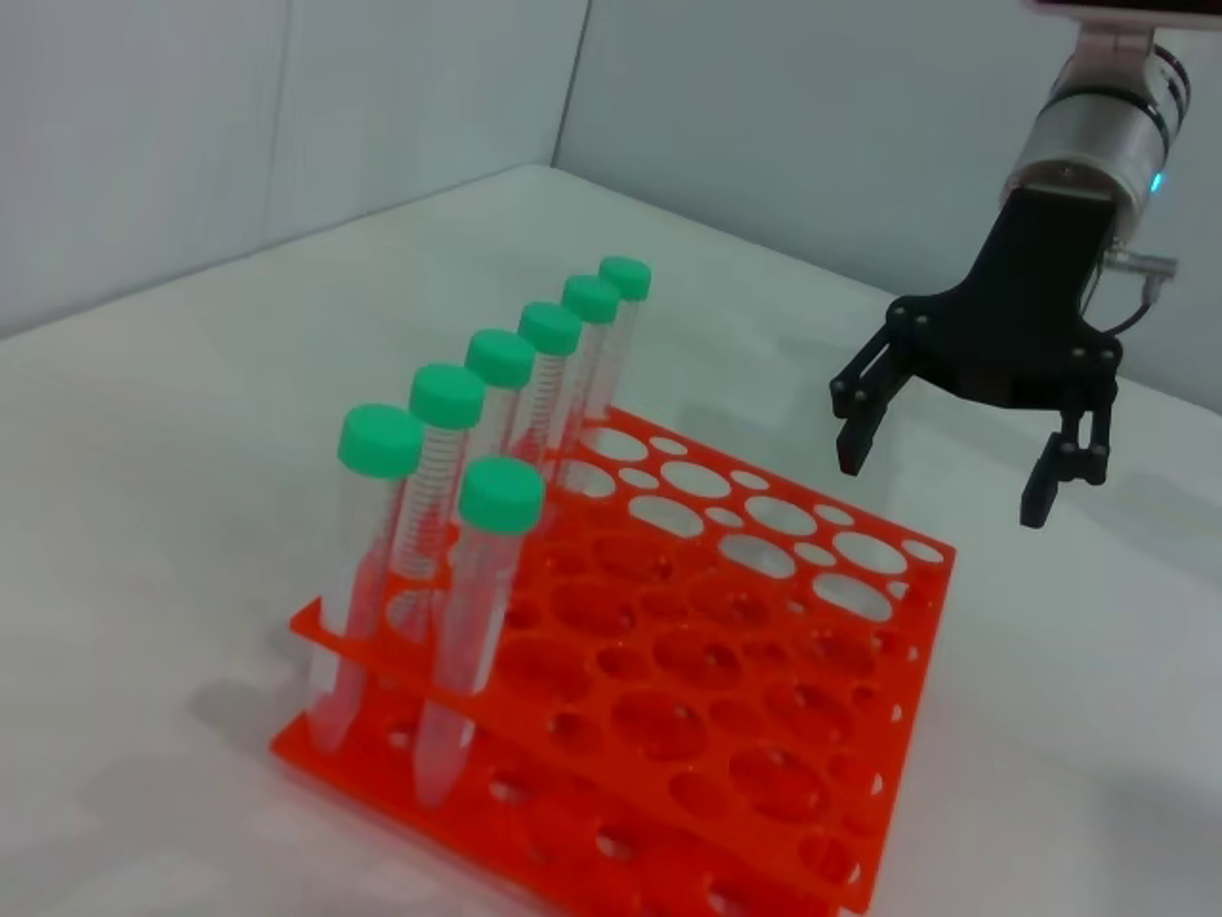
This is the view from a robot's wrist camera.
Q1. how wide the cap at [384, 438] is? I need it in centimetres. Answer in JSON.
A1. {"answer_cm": 2.0}

